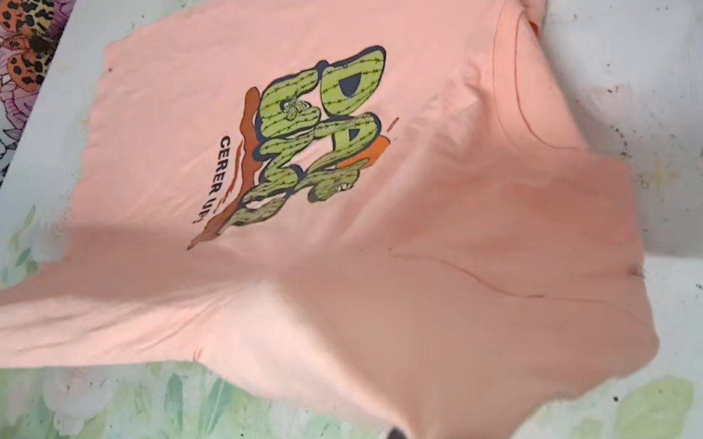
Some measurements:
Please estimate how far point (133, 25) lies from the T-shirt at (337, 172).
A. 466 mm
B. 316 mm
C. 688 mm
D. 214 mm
A
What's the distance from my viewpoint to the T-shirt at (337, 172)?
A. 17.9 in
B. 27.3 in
A
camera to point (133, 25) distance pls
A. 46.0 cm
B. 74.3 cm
B
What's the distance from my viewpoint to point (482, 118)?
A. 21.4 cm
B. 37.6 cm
B
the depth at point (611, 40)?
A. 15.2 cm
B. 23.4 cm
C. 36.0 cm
C
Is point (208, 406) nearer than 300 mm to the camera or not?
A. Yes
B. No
B
